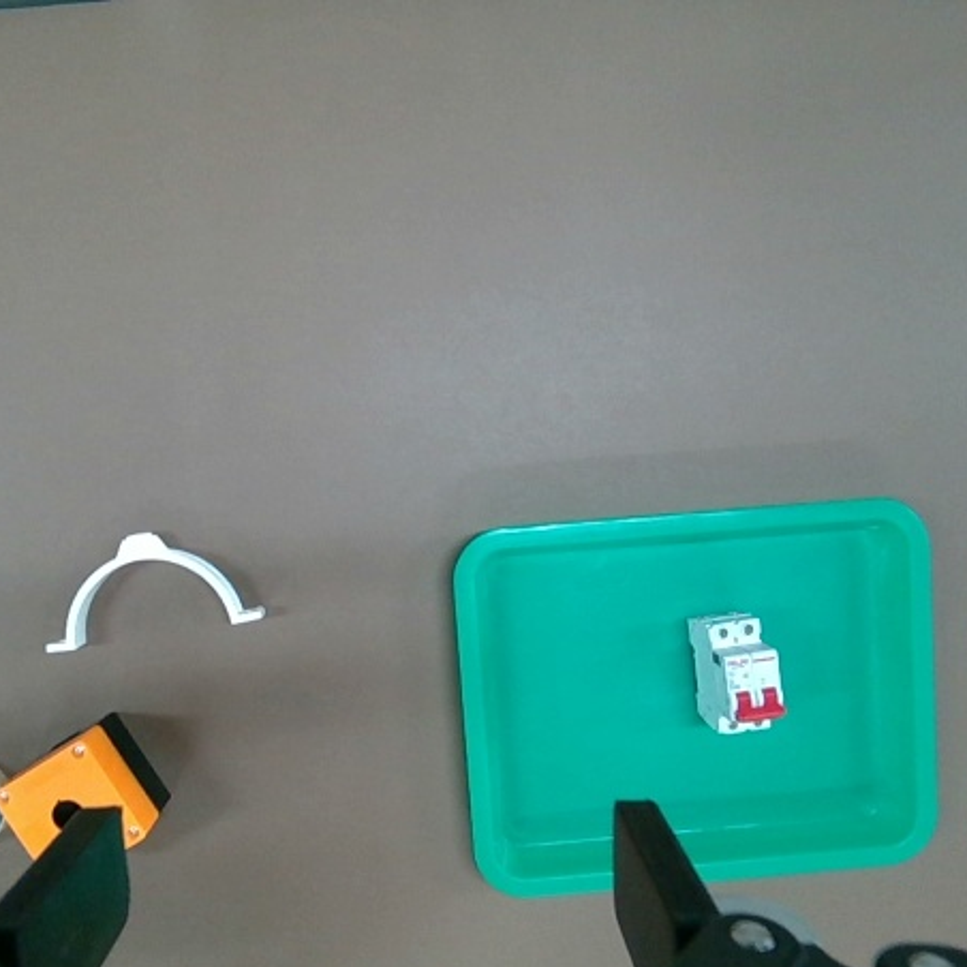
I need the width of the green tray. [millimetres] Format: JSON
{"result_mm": 332}
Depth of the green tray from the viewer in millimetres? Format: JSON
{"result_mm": 599}
